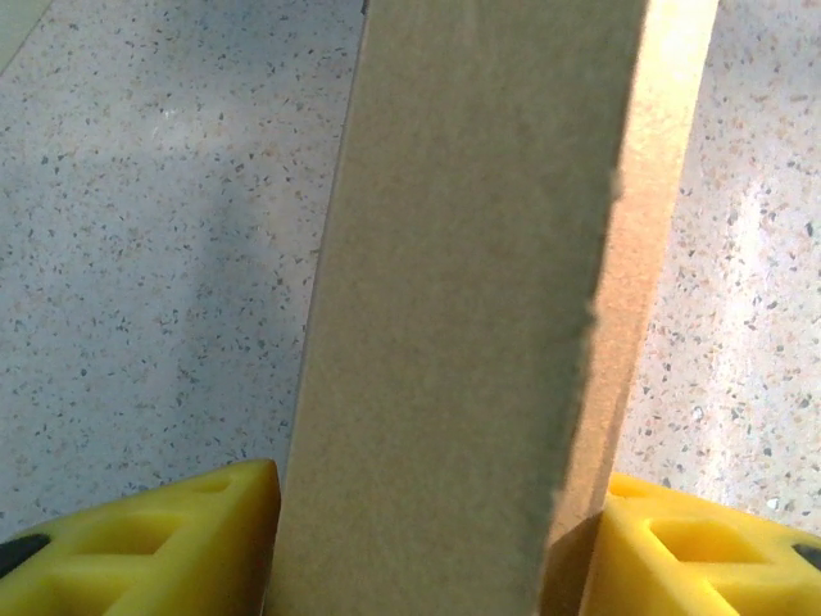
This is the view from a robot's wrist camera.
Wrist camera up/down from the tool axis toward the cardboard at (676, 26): up
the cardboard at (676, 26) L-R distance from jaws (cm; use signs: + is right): 3.1
